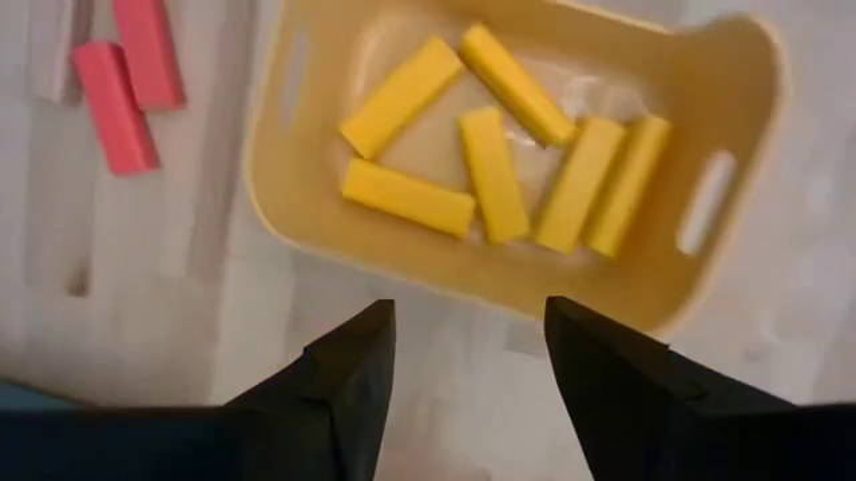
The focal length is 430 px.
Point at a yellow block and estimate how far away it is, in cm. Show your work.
Location: (425, 74)
Edge pixels: (351, 145), (452, 49)
Apparent size = √((452 - 351)² + (145 - 49)²) = 139 px
Physical size ≈ 7.4 cm
Depth = focal length · physical size / apparent size = 430 · 7.4 / 139 = 22.9 cm
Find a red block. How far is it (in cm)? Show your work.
Location: (117, 115)
Edge pixels: (92, 115), (133, 101)
Apparent size = √((133 - 92)² + (115 - 101)²) = 43 px
Physical size ≈ 2.5 cm
Depth = focal length · physical size / apparent size = 430 · 2.5 / 43 = 25.0 cm
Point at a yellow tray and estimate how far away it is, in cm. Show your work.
Location: (700, 75)
Edge pixels: (255, 116), (752, 181)
Apparent size = √((752 - 255)² + (181 - 116)²) = 501 px
Physical size ≈ 20.4 cm
Depth = focal length · physical size / apparent size = 430 · 20.4 / 501 = 17.5 cm
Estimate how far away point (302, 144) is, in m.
0.233
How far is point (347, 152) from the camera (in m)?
0.252
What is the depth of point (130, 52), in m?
0.243
